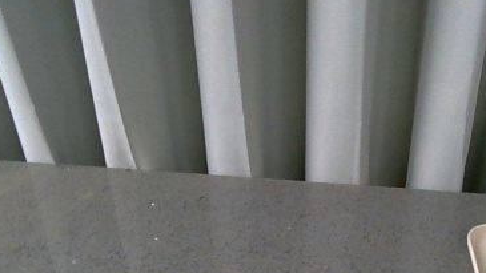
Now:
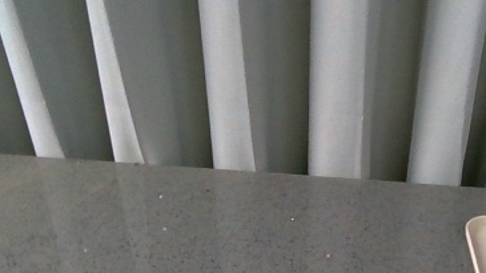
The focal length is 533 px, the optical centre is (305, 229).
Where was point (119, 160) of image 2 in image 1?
[110, 165]
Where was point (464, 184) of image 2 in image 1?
[465, 190]
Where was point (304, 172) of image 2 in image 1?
[301, 177]
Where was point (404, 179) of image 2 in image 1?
[403, 184]
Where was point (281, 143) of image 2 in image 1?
[277, 148]
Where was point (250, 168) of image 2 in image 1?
[246, 173]
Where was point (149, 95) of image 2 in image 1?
[141, 99]
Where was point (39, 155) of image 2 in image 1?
[28, 160]
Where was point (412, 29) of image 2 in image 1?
[411, 31]
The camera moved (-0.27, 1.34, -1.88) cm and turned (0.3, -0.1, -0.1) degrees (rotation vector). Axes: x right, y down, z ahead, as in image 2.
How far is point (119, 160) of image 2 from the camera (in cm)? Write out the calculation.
Match in image 1: (110, 165)
Lens distortion: small
Without the rotation = (110, 165) rotated by (-0.3, 0.1, 0.1) degrees = (111, 168)
Parallax in x = 111 − 119 = -8 px, too small to triangulate
Depth by eye ≈ 72.7 cm
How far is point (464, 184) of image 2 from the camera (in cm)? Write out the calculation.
Match in image 1: (465, 190)
Lens distortion: small
Without the rotation = (465, 190) rotated by (-0.3, 0.1, 0.1) degrees = (466, 193)
Parallax in y = 193 − 184 = 9 px, too small to triangulate
Depth by eye ≈ 71.5 cm
